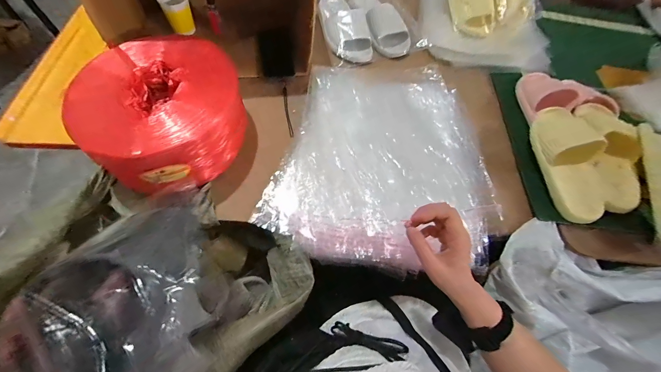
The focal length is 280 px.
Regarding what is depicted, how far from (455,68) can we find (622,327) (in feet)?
2.44

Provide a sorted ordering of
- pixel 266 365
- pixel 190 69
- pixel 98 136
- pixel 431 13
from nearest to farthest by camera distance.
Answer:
pixel 98 136, pixel 266 365, pixel 190 69, pixel 431 13

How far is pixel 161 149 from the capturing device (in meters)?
0.44

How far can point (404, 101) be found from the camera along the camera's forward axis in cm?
64.7

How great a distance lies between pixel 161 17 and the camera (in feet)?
2.38

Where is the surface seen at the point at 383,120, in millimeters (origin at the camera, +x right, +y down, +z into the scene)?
(118, -145, 623)

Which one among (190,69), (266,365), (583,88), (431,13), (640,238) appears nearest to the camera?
(266,365)

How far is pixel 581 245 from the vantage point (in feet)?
1.85

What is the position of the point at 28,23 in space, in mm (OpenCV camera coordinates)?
(-1886, -1017, 1750)

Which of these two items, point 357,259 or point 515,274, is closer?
point 357,259

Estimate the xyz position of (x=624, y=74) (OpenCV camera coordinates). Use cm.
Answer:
(96.7, -36.7, 92.1)

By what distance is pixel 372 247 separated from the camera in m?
0.47

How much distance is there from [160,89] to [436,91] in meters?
0.58

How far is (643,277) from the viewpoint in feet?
1.83

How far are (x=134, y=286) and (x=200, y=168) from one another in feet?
0.74

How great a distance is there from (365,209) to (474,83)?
0.59m

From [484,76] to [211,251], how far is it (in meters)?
0.85

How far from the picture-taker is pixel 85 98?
1.454ft

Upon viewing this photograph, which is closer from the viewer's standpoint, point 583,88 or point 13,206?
point 583,88

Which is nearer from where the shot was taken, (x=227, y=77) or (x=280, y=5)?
(x=227, y=77)

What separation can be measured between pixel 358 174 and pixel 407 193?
0.10m

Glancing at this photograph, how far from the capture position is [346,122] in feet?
1.96

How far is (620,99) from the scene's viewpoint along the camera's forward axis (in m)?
0.85
